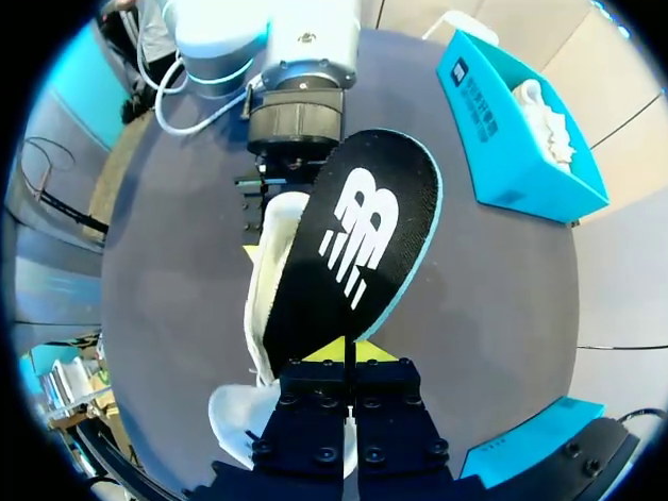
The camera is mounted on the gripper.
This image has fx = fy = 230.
Give me the direct distance from the spot at (471, 339) to the spot at (457, 419). (Unit: centimeters) -> 12.7
Let me check the distance from the spot at (335, 104) to the spot at (469, 299). (Unit: centimeters) -> 27.5
The spot at (203, 320) or the spot at (406, 428), farther from camera? -> spot at (203, 320)
